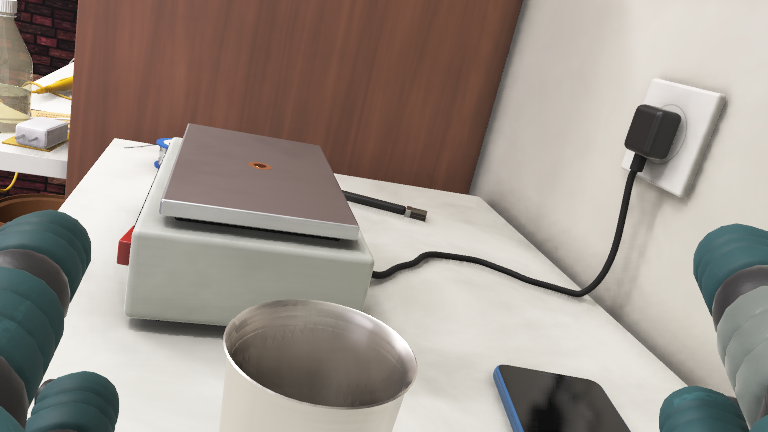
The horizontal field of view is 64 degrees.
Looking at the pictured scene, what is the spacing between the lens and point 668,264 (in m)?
0.499

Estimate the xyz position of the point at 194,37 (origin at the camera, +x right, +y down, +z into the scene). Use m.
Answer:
(-0.229, -0.215, 0.737)

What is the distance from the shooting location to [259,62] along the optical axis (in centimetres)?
76.3

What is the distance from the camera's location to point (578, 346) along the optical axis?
46.4 cm

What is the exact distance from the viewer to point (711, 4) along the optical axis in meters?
0.493

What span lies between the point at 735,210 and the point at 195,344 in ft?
1.256

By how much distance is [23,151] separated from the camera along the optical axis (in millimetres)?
768

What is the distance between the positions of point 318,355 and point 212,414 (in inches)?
3.69

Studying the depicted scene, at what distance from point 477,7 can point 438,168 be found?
221 mm

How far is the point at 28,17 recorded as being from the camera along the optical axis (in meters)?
1.769

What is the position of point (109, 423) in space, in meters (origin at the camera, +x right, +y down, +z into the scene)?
(-0.056, 0.042, 0.124)

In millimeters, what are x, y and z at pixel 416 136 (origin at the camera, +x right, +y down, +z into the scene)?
(45, -110, 842)

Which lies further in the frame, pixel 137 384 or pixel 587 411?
pixel 587 411

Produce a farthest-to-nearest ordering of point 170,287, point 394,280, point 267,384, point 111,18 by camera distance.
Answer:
point 111,18 > point 394,280 > point 170,287 > point 267,384

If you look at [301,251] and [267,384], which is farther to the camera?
[301,251]

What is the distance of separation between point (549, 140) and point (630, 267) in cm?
21.1

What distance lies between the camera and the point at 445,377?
1.248 ft

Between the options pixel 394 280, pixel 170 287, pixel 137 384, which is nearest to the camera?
pixel 137 384

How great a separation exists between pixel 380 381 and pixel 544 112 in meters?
0.561

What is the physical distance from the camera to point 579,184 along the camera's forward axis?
63.4 centimetres

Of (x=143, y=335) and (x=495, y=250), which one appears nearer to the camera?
(x=143, y=335)

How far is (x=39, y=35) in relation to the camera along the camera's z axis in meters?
1.791
